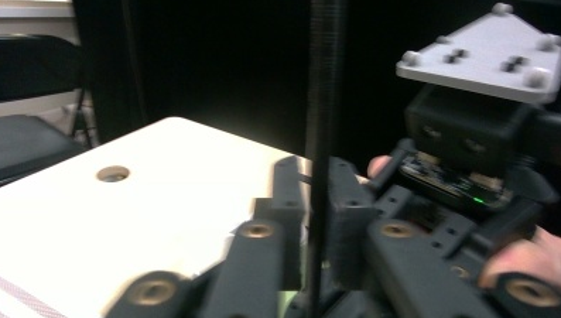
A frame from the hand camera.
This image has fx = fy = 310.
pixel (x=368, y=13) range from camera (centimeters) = 97
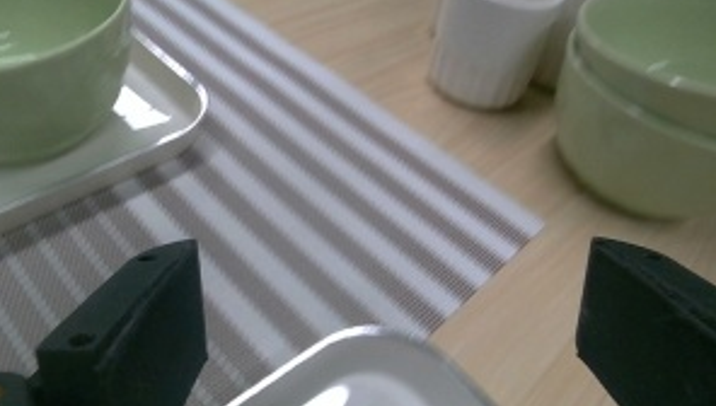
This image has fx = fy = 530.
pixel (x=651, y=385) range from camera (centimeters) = 8
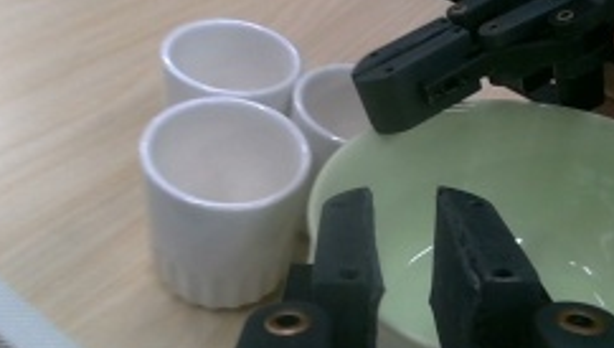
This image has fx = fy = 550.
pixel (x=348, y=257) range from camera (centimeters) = 8
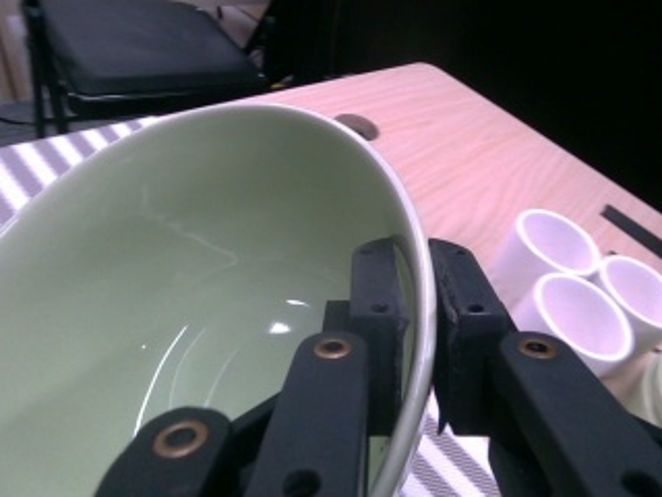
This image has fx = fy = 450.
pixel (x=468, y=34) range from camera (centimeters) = 120
